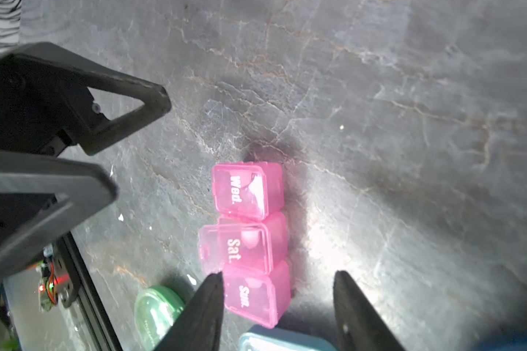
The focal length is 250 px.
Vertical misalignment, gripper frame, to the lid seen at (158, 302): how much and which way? 11.9 centimetres down
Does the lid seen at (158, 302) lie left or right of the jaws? left
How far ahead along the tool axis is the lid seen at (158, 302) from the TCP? 6.8 centimetres
